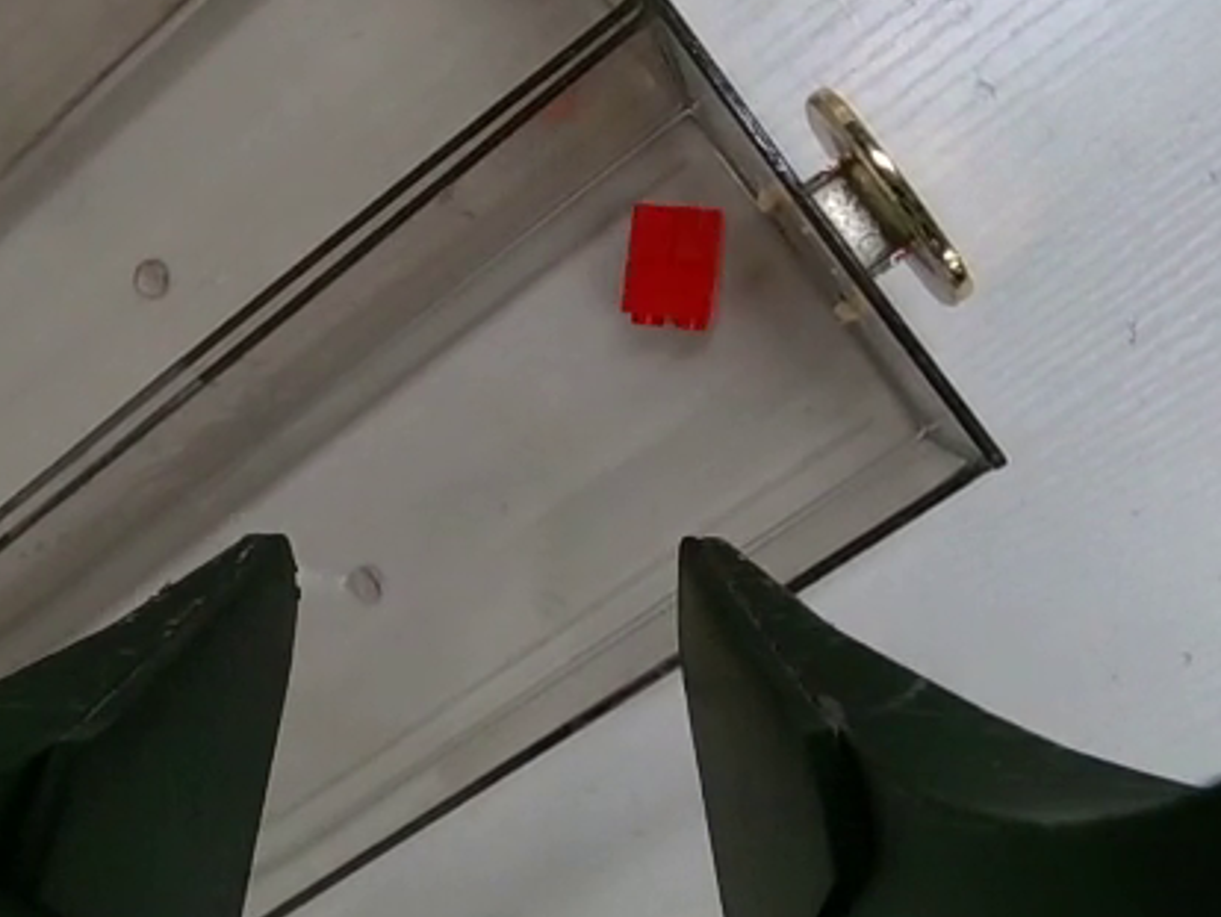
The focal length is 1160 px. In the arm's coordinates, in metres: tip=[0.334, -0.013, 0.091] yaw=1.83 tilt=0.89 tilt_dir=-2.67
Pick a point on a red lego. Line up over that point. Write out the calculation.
Red lego: at (673, 269)
Where the gripper would land: (594, 508)
Error right in the picture ≈ 0.018 m
Error up in the picture ≈ 0.044 m
Picture right, in the arm's axes = (cos(yaw), sin(yaw)) = (cos(1.83), sin(1.83)) = (-0.256, 0.967)
Picture up, in the arm's axes = (-sin(yaw), cos(yaw)) = (-0.967, -0.256)
Move = error right · picture right + error up · picture up = 0.018 · (-0.256, 0.967) + 0.044 · (-0.967, -0.256) = (-0.047, 0.006) m
Goal = tip + move = (0.334, -0.013) + (-0.047, 0.006) = (0.287, -0.007) m
Length of the move = √((-0.047)² + 0.006²) = 0.047 m
Already lined up (within 0.02 m)? 0.047 ≥ 0.02, so no
